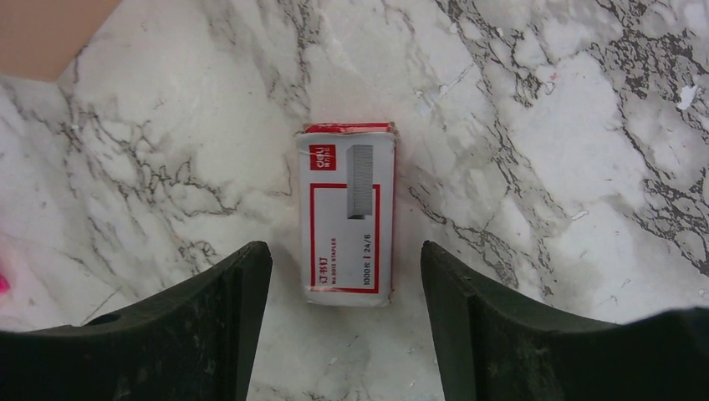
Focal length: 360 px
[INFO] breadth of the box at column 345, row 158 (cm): 3.5
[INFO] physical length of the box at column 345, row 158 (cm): 7.1
